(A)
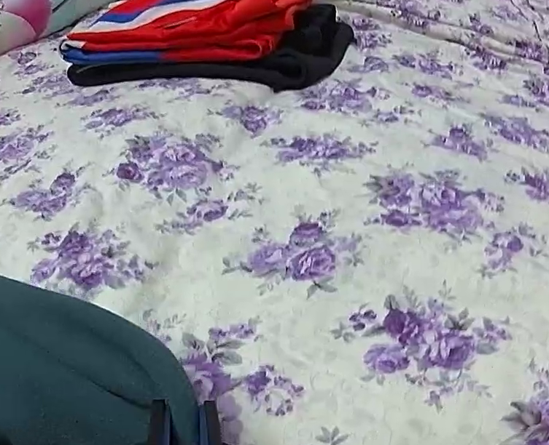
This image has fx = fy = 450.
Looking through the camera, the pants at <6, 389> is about 0.112 meters away.
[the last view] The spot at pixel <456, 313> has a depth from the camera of 0.178 meters.
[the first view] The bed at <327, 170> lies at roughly 0.267 meters from the camera.
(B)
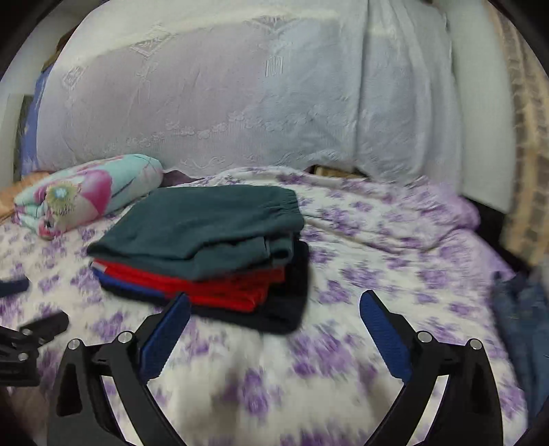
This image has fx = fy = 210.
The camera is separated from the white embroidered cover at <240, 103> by 0.507 meters.
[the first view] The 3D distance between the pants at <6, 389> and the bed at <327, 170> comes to 0.208 meters.
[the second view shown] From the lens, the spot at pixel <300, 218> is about 0.194 meters away.
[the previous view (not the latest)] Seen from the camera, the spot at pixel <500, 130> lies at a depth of 0.330 meters.
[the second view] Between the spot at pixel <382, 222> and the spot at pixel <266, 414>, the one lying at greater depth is the spot at pixel <382, 222>.
